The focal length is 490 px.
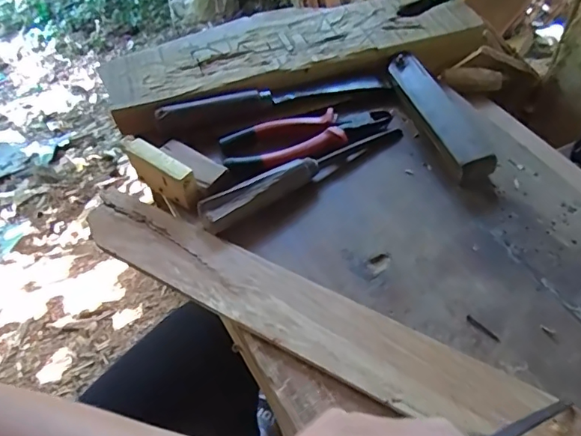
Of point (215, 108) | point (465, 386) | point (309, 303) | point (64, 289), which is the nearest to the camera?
point (465, 386)

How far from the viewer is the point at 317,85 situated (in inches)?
22.57

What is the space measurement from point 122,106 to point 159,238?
0.571 ft

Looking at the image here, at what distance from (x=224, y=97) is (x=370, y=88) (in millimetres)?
169

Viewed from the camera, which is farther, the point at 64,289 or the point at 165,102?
the point at 64,289

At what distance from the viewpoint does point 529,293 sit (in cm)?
41.2

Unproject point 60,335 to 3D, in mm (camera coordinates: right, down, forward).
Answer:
(-610, 312, 1296)

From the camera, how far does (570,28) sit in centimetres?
68.4

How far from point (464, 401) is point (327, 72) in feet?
1.27

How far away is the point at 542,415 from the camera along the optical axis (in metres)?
0.32

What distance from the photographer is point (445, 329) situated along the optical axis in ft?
1.30

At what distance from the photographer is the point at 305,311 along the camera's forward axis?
15.92 inches

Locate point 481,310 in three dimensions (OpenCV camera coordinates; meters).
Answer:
(0.157, 0.076, 0.403)

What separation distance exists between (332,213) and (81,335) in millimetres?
1057

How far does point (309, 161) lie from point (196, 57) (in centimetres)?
20.8

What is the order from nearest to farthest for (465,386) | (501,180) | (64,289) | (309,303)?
(465,386) → (309,303) → (501,180) → (64,289)

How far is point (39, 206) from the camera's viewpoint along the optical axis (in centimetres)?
254.6

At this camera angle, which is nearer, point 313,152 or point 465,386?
point 465,386

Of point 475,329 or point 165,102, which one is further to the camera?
point 165,102

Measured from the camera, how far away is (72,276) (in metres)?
1.53

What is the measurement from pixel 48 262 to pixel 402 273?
1.53m

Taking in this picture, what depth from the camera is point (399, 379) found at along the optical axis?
0.36 m

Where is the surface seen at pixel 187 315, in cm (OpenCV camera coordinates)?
(-13.2, 12.4, 62.8)
